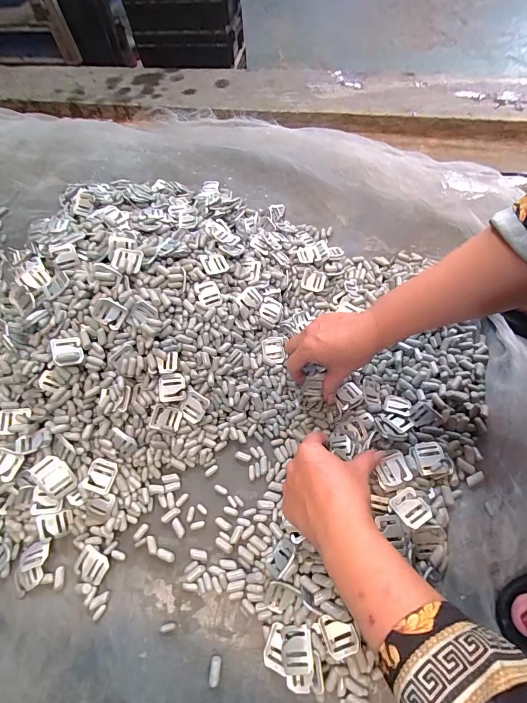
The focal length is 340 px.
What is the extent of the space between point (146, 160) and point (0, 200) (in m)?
0.287

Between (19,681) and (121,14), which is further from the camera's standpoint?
(121,14)

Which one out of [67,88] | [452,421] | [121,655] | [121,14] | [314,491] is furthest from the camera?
[121,14]

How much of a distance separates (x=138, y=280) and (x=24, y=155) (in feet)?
1.582

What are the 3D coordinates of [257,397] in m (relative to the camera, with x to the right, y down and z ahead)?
(-0.008, 0.059, 0.436)

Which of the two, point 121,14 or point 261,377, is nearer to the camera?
point 261,377

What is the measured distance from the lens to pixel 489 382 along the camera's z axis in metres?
0.423

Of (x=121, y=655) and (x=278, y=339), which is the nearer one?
(x=121, y=655)

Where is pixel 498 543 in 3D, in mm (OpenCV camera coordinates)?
(239, 195, 343)

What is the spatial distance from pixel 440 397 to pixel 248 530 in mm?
280

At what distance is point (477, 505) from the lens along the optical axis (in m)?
0.360

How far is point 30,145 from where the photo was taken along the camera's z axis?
65.5 cm

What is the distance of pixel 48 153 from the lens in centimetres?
65.1

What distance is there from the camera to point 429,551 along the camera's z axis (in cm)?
34.1

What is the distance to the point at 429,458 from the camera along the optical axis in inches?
14.78

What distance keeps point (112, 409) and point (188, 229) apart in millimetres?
280

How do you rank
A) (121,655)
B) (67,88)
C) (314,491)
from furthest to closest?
(67,88) > (121,655) > (314,491)

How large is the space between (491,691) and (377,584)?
0.068 m

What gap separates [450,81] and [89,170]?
100.0 cm

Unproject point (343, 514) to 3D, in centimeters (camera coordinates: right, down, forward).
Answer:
(6.3, 12.8, 26.5)

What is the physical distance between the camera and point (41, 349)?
389mm

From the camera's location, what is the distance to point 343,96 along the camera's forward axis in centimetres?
96.2

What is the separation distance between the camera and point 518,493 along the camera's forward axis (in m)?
0.342
